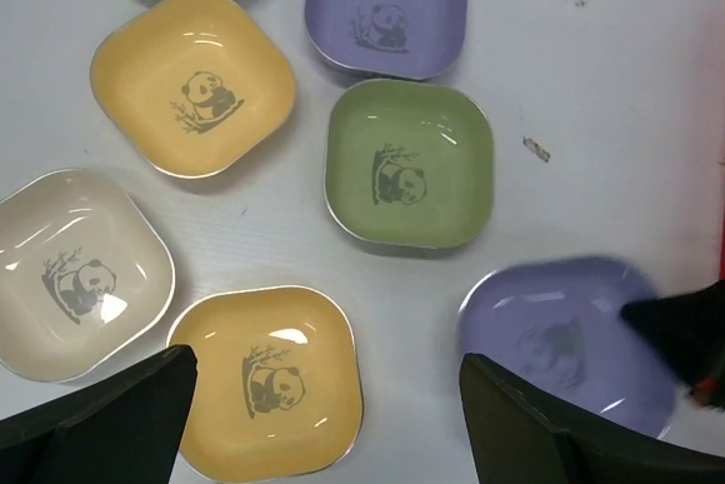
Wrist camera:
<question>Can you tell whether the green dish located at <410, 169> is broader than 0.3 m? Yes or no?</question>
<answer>no</answer>
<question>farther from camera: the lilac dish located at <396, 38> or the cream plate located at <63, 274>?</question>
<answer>the lilac dish</answer>
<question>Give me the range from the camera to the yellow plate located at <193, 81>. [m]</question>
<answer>0.424 m</answer>
